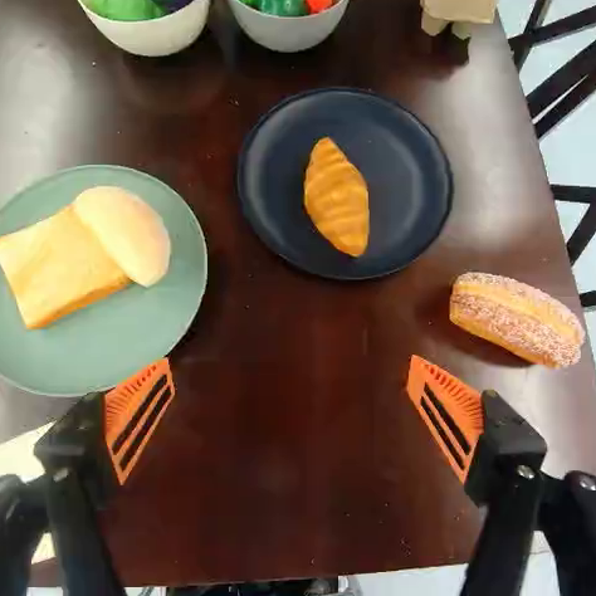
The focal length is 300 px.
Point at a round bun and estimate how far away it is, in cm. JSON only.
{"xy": [127, 231], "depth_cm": 28.9}
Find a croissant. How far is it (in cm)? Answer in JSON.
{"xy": [338, 198], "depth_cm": 31.9}
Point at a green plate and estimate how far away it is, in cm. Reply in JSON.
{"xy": [127, 351], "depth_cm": 31.4}
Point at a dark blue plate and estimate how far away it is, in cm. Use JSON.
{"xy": [410, 231], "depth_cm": 35.8}
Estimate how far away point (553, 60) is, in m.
1.32
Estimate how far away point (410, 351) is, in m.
0.33
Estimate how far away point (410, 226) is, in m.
0.36
